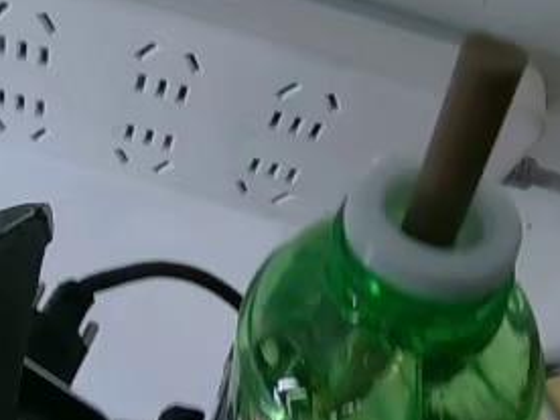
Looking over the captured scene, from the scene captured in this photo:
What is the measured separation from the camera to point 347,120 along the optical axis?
238mm

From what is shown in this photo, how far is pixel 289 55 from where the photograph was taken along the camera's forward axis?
22.2 centimetres

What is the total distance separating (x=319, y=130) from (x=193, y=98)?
1.56 inches

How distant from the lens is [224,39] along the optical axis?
22.1 centimetres

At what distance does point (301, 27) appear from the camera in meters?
0.22

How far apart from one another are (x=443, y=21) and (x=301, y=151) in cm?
5.9

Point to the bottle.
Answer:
(388, 366)

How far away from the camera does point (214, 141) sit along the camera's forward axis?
253 millimetres

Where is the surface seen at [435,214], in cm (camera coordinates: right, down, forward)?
(1.8, 0.0, 9.5)

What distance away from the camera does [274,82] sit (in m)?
0.23

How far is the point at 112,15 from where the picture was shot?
0.22 meters

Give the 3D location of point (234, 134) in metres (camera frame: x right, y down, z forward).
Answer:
(-0.014, -0.023, 0.249)

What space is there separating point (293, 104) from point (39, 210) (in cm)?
14.2

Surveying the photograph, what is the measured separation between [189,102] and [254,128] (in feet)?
0.07

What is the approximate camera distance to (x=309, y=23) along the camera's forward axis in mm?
220

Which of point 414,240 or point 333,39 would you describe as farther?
point 333,39
